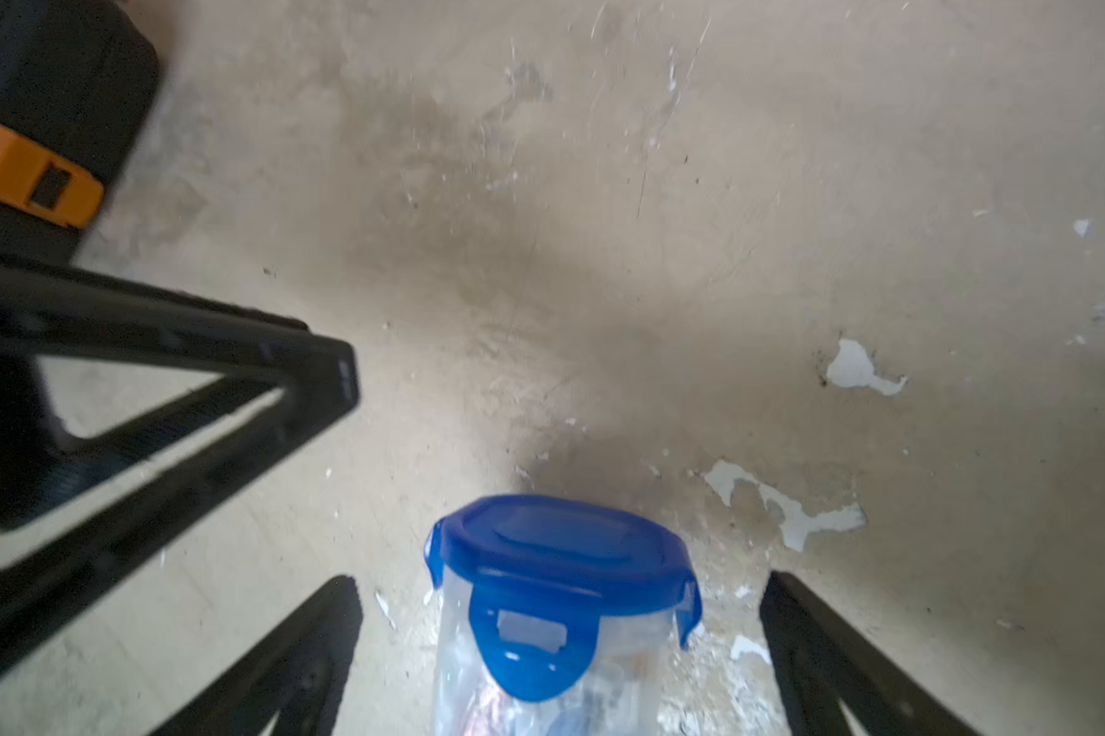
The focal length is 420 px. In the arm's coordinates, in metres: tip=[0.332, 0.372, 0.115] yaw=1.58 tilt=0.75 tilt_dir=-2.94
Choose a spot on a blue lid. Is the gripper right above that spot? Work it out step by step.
Blue lid: at (562, 561)
Spot straight below the gripper: (568, 586)
Gap right in the image ≈ -0.003 m
Gap up in the image ≈ 0.004 m
Image right, in the arm's axes = (cos(yaw), sin(yaw)) = (cos(1.58), sin(1.58)) = (-0.009, 1.000)
Image up, in the arm's axes = (-sin(yaw), cos(yaw)) = (-1.000, -0.009)
Move = gap right × image right + gap up × image up = -0.003 × (-0.009, 1.000) + 0.004 × (-1.000, -0.009) = (-0.004, -0.003) m
Goal = tip + move = (0.332, 0.372) + (-0.004, -0.003) = (0.328, 0.369) m
Distance to move = √((-0.004)² + (-0.003)²) = 0.005 m
Lined up (within 0.02 m)? 0.005 < 0.02, so yes
